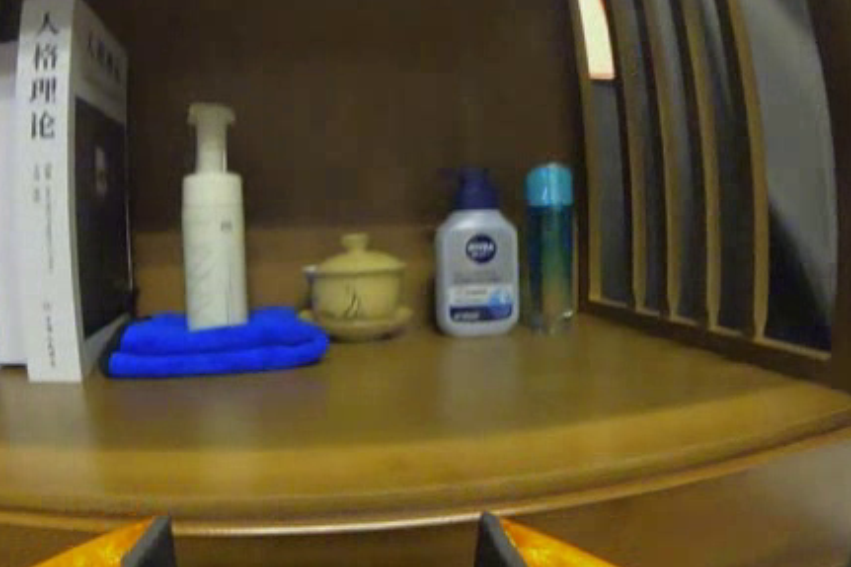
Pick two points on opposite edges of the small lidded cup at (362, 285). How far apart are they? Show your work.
Real size: about 7.2 cm
Edges: (307, 288), (408, 284)
Size in pixels = sqrt((408 - 307)^2 + (288 - 284)^2) = 101 px
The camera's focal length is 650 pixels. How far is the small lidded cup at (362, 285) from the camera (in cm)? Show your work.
Distance from the camera = focal length * real size / size in pixels = 650 * 7.2 / 101 = 46.3 cm
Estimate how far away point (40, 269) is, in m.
0.351
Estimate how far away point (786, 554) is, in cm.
20.7
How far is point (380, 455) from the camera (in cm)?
24.3
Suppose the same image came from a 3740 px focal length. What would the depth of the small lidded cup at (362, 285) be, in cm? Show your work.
Distance from the camera = focal length * real size / size in pixels = 3740 * 7.2 / 101 = 266.6 cm
